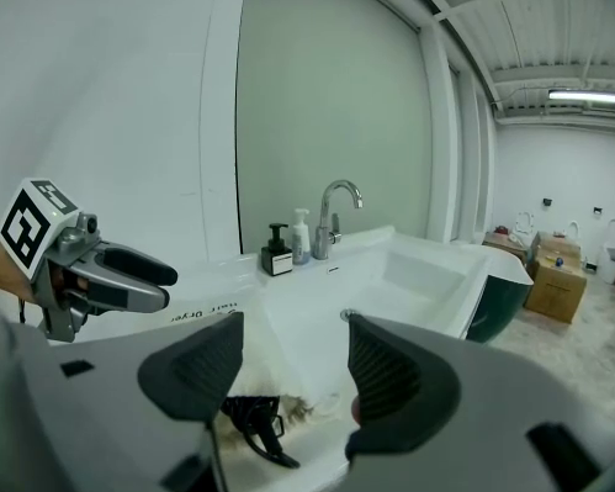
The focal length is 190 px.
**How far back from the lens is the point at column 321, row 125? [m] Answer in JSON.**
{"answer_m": 0.720}

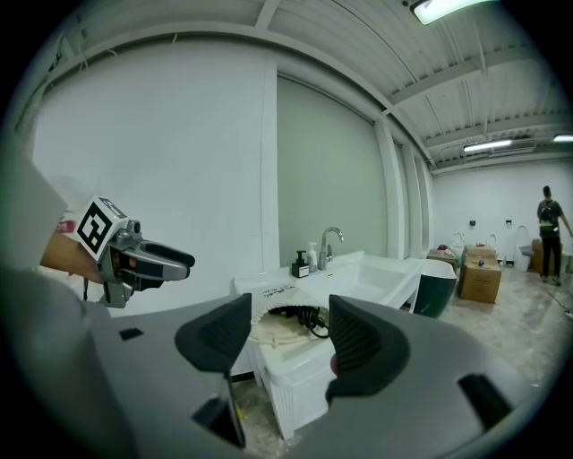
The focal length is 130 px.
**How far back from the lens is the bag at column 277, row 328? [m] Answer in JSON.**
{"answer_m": 0.316}

